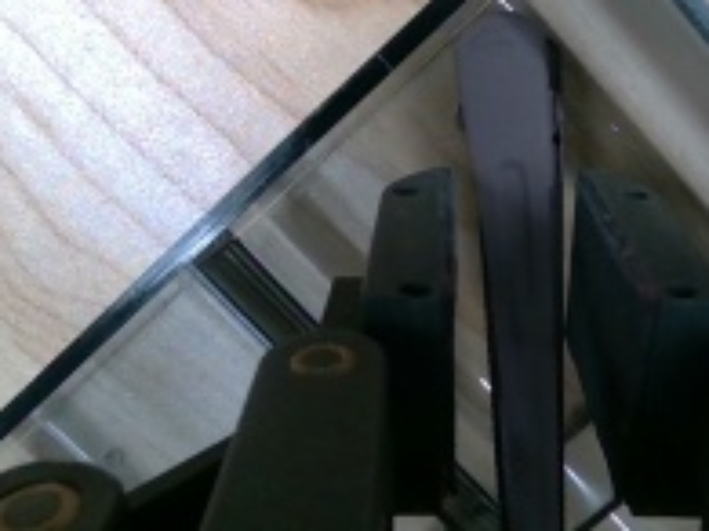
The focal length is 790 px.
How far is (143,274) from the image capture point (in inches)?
5.14

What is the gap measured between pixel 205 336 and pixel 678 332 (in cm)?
8.1

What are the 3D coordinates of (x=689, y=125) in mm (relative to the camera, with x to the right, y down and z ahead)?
(50, -21, 112)

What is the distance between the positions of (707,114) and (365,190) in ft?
0.173

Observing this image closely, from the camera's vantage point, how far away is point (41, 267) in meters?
0.133

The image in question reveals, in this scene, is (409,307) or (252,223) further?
(252,223)

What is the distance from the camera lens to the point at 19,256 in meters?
0.133

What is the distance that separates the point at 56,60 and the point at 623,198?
3.41 inches

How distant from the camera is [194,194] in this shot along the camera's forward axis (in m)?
0.126

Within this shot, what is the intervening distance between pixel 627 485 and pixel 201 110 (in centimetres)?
8.1

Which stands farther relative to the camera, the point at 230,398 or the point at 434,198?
the point at 230,398

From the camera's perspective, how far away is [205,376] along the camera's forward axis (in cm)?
13.4

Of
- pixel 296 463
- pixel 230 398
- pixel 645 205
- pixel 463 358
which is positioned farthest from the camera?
pixel 230 398

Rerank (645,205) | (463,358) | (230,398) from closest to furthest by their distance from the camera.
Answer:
(645,205) → (463,358) → (230,398)

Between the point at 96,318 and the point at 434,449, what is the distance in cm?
7.5

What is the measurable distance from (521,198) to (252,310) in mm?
56

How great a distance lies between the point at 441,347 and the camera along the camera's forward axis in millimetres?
75

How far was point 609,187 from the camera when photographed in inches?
3.62

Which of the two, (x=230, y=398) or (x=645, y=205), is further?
(x=230, y=398)

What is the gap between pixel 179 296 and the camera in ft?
0.428

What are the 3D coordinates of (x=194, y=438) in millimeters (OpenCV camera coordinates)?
(-26, 28, 137)

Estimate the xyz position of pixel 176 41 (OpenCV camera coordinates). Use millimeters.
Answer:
(-26, -34, 120)

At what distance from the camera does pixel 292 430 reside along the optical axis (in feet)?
0.205
